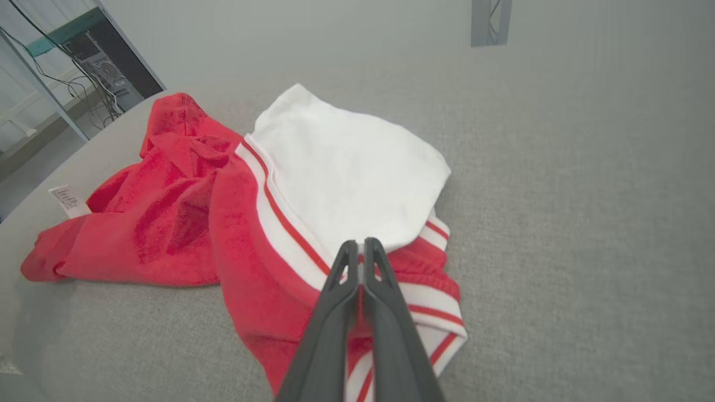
Out of the surface at <480, 33> and the surface at <504, 130>, the one further from the camera is the surface at <480, 33>.
Out of the surface at <493, 125> and the surface at <593, 328>, closest to the camera is the surface at <593, 328>.
The surface at <553, 145> has a depth from the camera of 7 in.
The distance of the surface at <593, 328> from the surface at <553, 145> is about 5 in.
The surface at <227, 104> sits 15 in from the camera.
The straight-line distance between the surface at <493, 125> and the surface at <278, 352> is 8 in.
The real-world distance between the surface at <227, 104> and the surface at <504, 130> is approximately 14 in.
From where the picture was taken, the surface at <278, 352> is about 5 in away.
